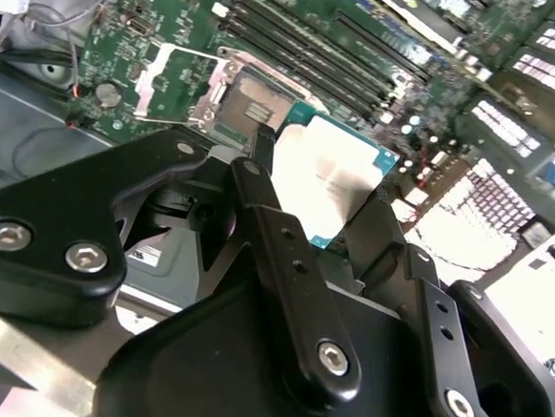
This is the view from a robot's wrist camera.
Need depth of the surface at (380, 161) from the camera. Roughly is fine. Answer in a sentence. The camera is 14 centimetres from the surface at (380, 161).
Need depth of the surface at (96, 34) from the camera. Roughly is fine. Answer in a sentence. The camera is 29 centimetres from the surface at (96, 34).
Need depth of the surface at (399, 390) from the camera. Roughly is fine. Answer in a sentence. The camera is 7 centimetres from the surface at (399, 390).
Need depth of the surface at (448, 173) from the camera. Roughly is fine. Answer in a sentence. The camera is 32 centimetres from the surface at (448, 173).
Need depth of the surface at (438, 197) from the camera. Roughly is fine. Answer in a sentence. The camera is 32 centimetres from the surface at (438, 197).
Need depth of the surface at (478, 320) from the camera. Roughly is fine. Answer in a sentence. The camera is 10 centimetres from the surface at (478, 320).
